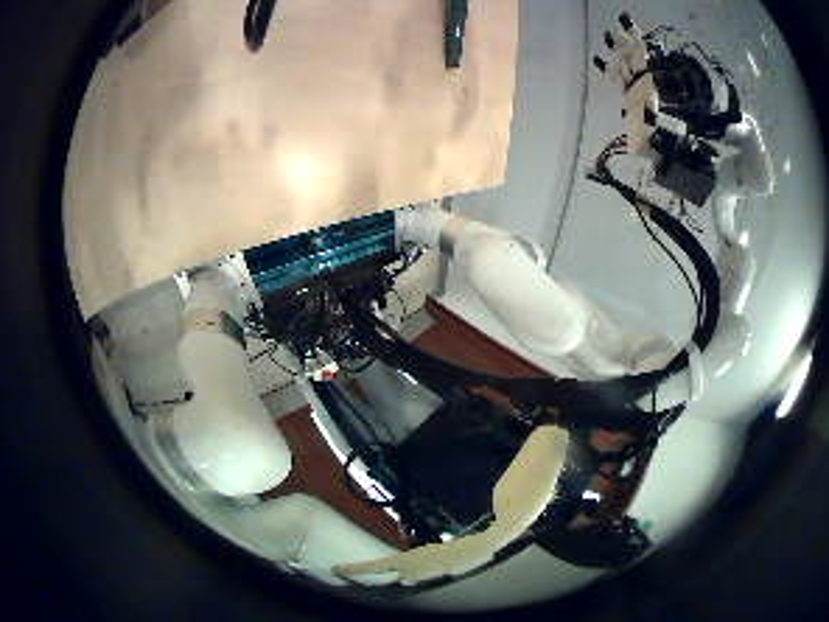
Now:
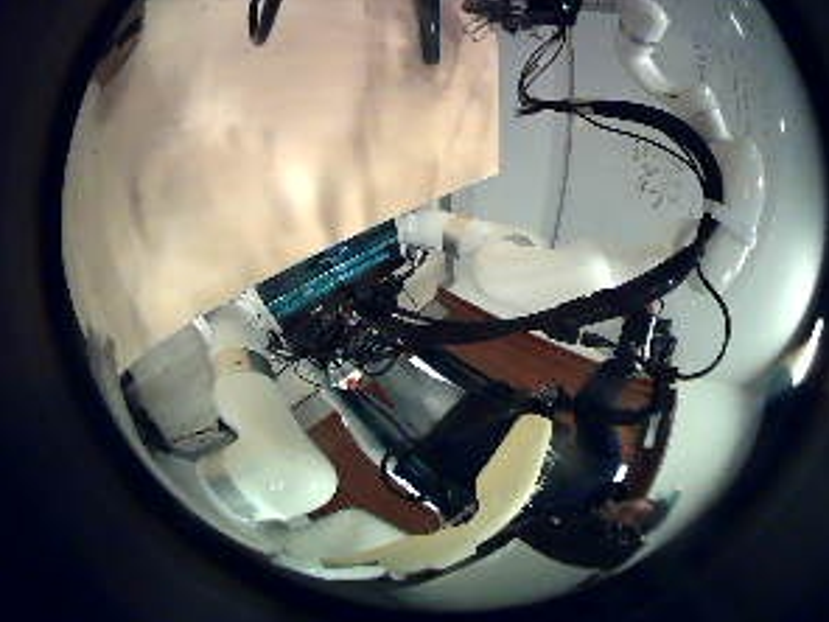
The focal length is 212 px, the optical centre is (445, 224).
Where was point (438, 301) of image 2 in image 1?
[427, 309]
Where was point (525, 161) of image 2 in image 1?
[530, 178]
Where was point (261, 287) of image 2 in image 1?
[249, 254]
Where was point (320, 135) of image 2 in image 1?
[333, 115]
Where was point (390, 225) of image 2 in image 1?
[388, 217]
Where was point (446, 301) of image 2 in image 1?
[435, 311]
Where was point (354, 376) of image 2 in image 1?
[330, 369]
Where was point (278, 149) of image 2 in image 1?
[290, 121]
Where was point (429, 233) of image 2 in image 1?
[427, 231]
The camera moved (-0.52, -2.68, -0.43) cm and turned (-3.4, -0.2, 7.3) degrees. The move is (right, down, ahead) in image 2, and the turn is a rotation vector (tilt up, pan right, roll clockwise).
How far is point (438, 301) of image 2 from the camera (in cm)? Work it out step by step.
Match in image 1: (427, 309)
Lens distortion: small
Without the rotation = (427, 309) rotated by (3.4, 0.2, -7.3) degrees = (438, 296)
Disparity in y = 296 - 301 = -5 px, too small to triangulate
Depth by eye ≈ 188.6 cm
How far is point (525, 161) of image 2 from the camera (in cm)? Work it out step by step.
Match in image 1: (530, 178)
Lens distortion: small
Without the rotation = (530, 178) rotated by (3.4, 0.2, -7.3) degrees = (525, 154)
Disparity in y = 154 - 161 = -7 px, too small to triangulate
Depth by eye ≈ 106.2 cm
